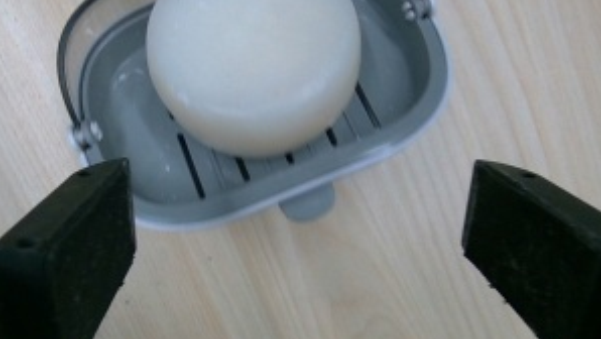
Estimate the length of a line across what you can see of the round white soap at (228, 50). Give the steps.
Physical span: about 7.2 cm
Endpoints: (146, 50), (359, 50)
Span in the image = 359 - 146 = 213 px
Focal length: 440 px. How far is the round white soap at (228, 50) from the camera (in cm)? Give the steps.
Depth = focal length * physical span / span in the image = 440 * 7.2 / 213 = 14.9 cm
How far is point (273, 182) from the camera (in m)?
0.165
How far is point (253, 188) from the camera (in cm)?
16.5
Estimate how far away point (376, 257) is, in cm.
21.3
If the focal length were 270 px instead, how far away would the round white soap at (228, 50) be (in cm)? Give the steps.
Depth = focal length * physical span / span in the image = 270 * 7.2 / 213 = 9.1 cm
